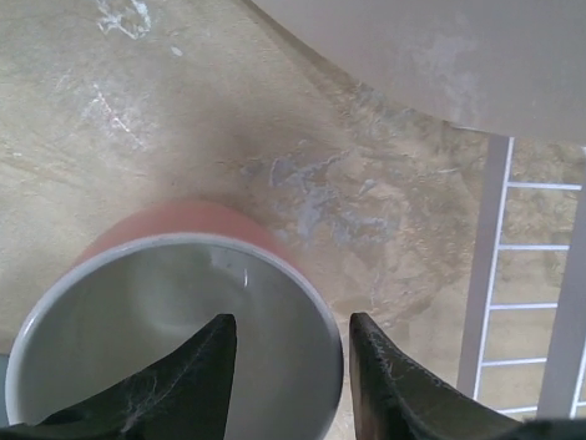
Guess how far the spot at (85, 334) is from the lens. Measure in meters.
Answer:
About 0.159 meters from the camera.
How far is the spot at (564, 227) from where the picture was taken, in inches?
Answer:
10.0 inches from the camera.
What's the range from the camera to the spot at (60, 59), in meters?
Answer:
That's 0.195 meters.
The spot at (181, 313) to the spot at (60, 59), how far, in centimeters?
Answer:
11.1 centimeters or so.
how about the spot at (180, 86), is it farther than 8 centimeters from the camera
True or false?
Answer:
True.
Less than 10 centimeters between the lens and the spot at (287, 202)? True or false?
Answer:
False.
